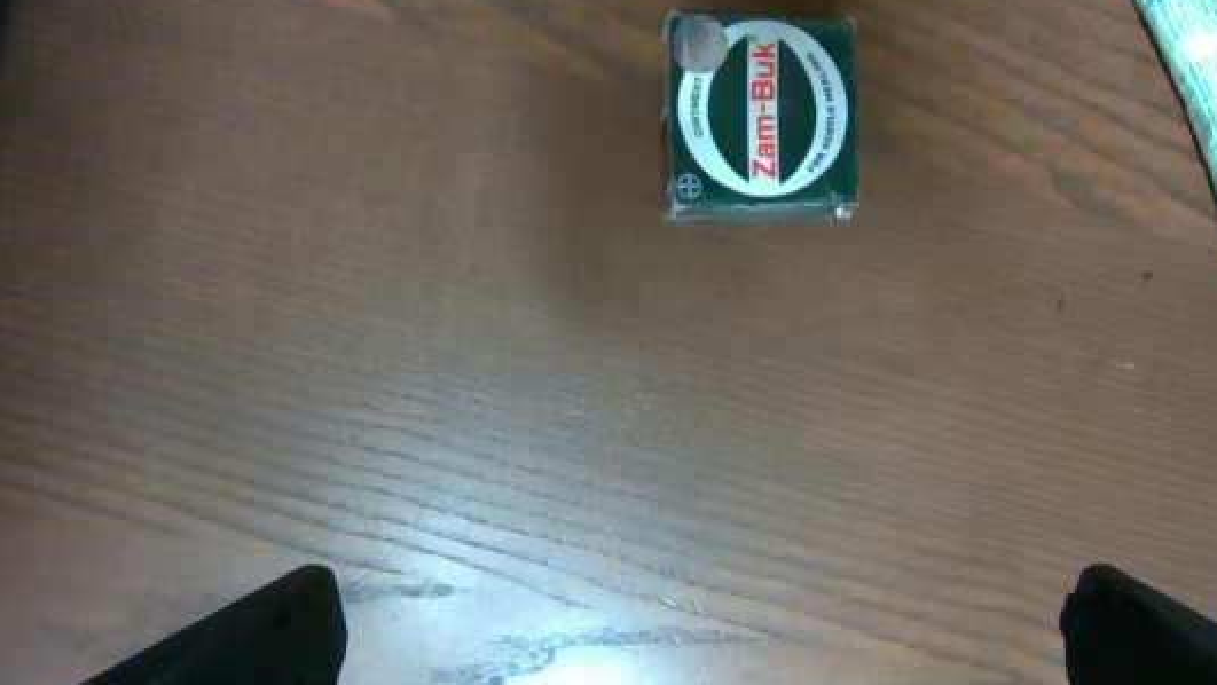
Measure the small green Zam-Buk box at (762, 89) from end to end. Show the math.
True size: about 6.3 cm
Endpoints: (762, 19), (762, 218)
Size in the image = 218 - 19 = 199 px
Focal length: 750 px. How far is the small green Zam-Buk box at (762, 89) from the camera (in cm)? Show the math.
Depth = focal length * true size / size in the image = 750 * 6.3 / 199 = 23.7 cm
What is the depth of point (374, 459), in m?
0.25
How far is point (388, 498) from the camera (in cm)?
24.9
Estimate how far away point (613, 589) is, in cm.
26.1
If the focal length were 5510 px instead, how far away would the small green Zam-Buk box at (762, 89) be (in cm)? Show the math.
Depth = focal length * true size / size in the image = 5510 * 6.3 / 199 = 174.4 cm
